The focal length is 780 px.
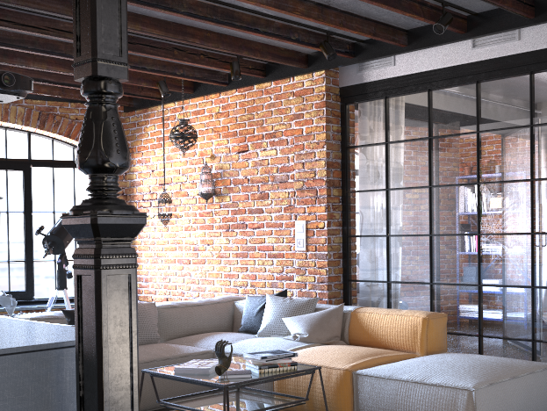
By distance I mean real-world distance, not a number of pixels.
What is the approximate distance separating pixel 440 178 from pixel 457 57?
905mm

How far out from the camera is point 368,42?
20.2 ft

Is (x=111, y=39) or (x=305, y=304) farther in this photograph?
(x=305, y=304)

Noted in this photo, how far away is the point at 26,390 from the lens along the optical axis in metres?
2.56

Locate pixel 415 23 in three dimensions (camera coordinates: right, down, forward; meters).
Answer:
(1.04, -1.32, 5.70)

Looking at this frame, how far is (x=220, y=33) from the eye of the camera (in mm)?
5964

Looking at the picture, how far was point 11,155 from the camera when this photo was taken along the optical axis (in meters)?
44.2

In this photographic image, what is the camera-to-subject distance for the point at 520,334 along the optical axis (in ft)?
17.7

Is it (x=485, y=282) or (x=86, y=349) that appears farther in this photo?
(x=485, y=282)

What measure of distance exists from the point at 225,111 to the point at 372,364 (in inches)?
131

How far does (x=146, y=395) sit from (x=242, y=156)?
2.70m

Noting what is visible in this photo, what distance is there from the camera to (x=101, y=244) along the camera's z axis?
7.94 ft

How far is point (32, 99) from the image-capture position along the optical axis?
8.23 metres

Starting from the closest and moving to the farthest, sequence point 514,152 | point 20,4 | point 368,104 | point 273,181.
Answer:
point 20,4 < point 514,152 < point 368,104 < point 273,181

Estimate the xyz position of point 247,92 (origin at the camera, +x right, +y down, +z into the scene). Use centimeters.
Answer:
(-24, -103, 724)

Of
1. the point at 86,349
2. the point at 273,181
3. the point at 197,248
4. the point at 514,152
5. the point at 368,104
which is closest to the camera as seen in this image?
the point at 86,349

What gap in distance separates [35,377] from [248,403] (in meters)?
2.21

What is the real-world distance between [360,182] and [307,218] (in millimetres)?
549

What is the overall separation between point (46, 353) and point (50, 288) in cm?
4374

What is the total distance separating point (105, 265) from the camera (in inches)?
94.8

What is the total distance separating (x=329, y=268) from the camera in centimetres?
649

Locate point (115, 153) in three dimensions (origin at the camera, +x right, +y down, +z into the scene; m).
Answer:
(-0.49, -0.16, 2.45)

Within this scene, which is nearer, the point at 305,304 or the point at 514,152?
the point at 514,152
